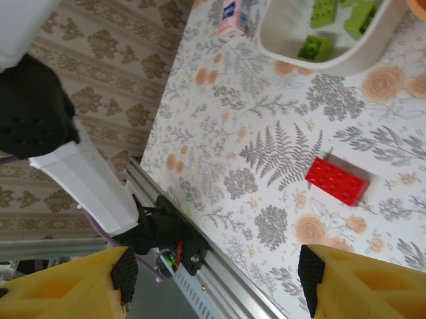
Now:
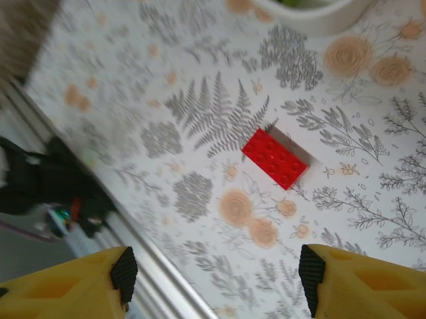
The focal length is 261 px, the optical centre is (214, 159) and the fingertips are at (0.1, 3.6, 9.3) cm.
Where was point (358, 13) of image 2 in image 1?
[381, 48]
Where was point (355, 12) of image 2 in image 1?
[377, 48]
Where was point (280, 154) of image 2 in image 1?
[337, 175]
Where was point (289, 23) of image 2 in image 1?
[325, 71]
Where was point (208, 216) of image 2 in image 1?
[286, 243]
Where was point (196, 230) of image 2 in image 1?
[278, 257]
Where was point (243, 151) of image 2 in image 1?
[307, 179]
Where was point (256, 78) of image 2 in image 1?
[308, 118]
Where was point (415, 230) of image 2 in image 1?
out of view
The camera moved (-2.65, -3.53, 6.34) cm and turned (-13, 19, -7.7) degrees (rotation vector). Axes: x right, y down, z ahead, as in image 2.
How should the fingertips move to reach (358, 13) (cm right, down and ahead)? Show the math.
In image 1: (381, 48)
Lens distortion: small
With the camera's turn undone = (381, 48) rotated by (13, -19, 7.7) degrees = (304, 12)
Parallax in x = 304 − 358 = -54 px
Pixels from centre = 304 − 214 = 90 px
Depth = (focal length × move right − pixels from centre × move ahead) / parallax = (261 × (-2.65) − 90 × 6.34) / (-54) = (-691.65 − 570.6) / (-54) = -1262.25 / (-54) = 23.4 cm
Right of the camera ≈ 13.1 cm
Down from the camera ≈ -13.3 cm
From the fingertips = (right, down, depth) − fingertips = (13.1, -13.3, 23.4) − (0.1, 3.6, 9.3) = (13.0, -16.9, 14.1) cm
If I closed now, would that point be between the fingertips? no
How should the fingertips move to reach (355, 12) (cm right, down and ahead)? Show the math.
In image 1: (377, 48)
Lens distortion: small
With the camera's turn undone = (377, 48) rotated by (13, -19, 7.7) degrees = (301, 11)
Parallax in x = 301 − 355 = -54 px
Pixels from centre = 301 − 214 = 87 px
Depth = (focal length × move right − pixels from centre × move ahead) / parallax = (261 × (-2.65) − 87 × 6.34) / (-54) = (-691.65 − 551.58) / (-54) = -1243.23 / (-54) = 23.0 cm
Right of the camera ≈ 12.6 cm
Down from the camera ≈ -13.2 cm
From the fingertips = (right, down, depth) − fingertips = (12.6, -13.2, 23.0) − (0.1, 3.6, 9.3) = (12.5, -16.8, 13.7) cm
If I closed now, would that point be between the fingertips? no
